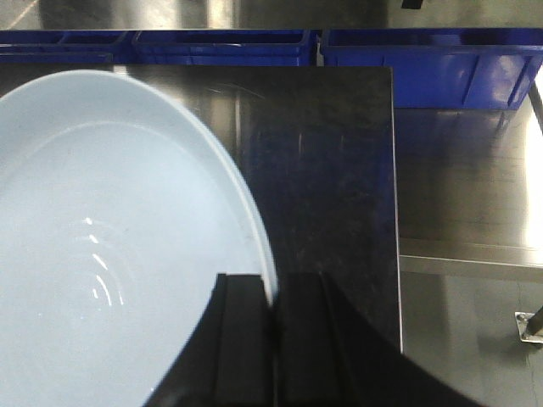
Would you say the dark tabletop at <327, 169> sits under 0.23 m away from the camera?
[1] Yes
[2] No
2
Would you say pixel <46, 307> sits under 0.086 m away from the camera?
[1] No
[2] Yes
1
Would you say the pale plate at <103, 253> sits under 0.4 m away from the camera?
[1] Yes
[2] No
1
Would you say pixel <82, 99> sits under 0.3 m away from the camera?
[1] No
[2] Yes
2
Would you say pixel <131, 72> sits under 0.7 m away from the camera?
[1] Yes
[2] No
1
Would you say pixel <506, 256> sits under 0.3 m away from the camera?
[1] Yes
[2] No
2
